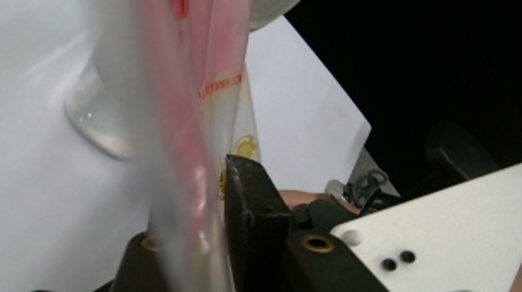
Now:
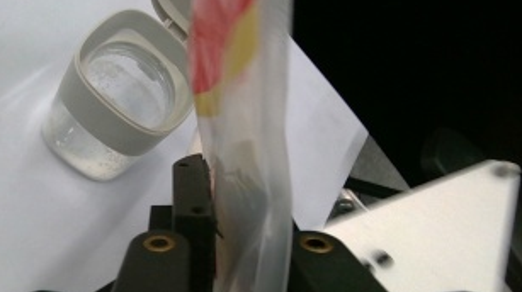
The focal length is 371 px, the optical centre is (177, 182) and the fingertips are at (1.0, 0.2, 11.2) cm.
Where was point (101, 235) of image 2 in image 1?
[122, 212]
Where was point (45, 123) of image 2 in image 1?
[68, 98]
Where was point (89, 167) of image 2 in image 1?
[112, 143]
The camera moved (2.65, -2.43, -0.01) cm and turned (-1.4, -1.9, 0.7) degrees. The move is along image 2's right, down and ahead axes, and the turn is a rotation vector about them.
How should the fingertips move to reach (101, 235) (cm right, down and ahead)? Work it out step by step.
Match in image 1: (122, 212)
Lens distortion: small
With the camera's turn undone = (122, 212) rotated by (1.4, 1.9, -0.7) degrees = (135, 203)
Parallax in x = 135 − 101 = 34 px
Pixels from centre = 135 − 177 = -42 px
Depth = (focal length × move right − pixels from centre × move ahead) / parallax = (371 × 2.65 − (-42) × (-0.01)) / 34 = (983.15 − 0.42) / 34 = 982.73 / 34 = 28.9 cm
Right of the camera = (x − centre x) × depth / focal length = (101 − 177) × 28.9 / 371 = -5.9 cm
Down from the camera = (y − centre y) × depth / focal length = (235 − 182) × 28.9 / 371 = 4.1 cm
From the fingertips = (right, down, depth) − fingertips = (-5.9, 4.1, 28.9) − (1.0, 0.2, 11.2) = (-6.9, 3.9, 17.7) cm
If I closed now, would that point be between the fingertips? no
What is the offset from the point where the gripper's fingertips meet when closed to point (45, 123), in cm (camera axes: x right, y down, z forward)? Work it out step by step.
Match in image 1: (68, 98)
Lens distortion: small
With the camera's turn undone = (68, 98) rotated by (1.4, 1.9, -0.7) degrees = (80, 90)
Parallax in x = 80 − 45 = 35 px
Pixels from centre = 80 − 177 = -97 px
Depth = (focal length × move right − pixels from centre × move ahead) / parallax = (371 × 2.65 − (-97) × (-0.01)) / 35 = (983.15 − 0.97) / 35 = 982.18 / 35 = 28.1 cm
Right of the camera = (x − centre x) × depth / focal length = (45 − 177) × 28.1 / 371 = -10.0 cm
Down from the camera = (y − centre y) × depth / focal length = (123 − 182) × 28.1 / 371 = -4.5 cm
From the fingertips = (right, down, depth) − fingertips = (-10.0, -4.5, 28.1) − (1.0, 0.2, 11.2) = (-11.0, -4.7, 16.9) cm
If I closed now, would that point be between the fingertips? no
